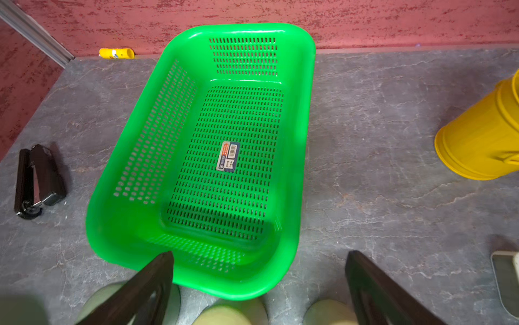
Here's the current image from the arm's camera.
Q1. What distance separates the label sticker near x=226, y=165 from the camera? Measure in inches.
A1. I'd say 13.0 in.

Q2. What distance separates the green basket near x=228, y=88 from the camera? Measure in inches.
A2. I'd say 15.8 in.

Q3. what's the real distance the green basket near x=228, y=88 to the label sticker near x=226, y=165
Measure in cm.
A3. Around 17.0 cm, point to point.

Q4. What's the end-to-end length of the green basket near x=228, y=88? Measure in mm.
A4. Maybe 384 mm.

